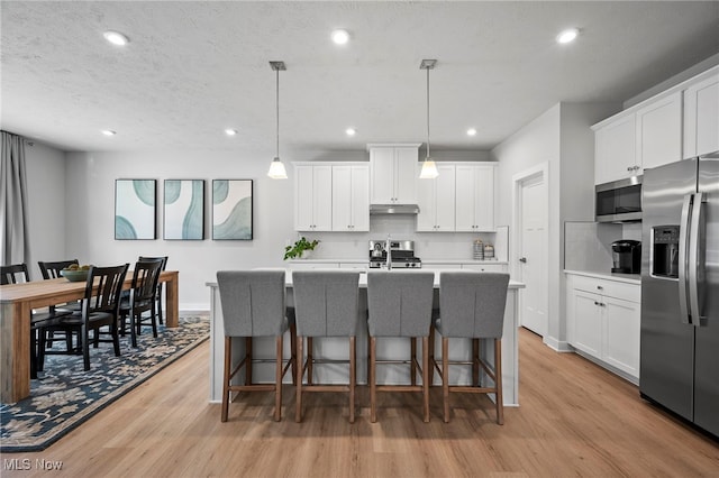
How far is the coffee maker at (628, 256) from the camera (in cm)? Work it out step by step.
Opposite edges: (626, 239), (626, 274)
True span ≈ 33.7 cm
Apparent span = 274 - 239 = 35 px
Focal length ≈ 340 px
Distance from the camera = focal length × true span / apparent span = 340 × 33.7 / 35 = 327.4 cm
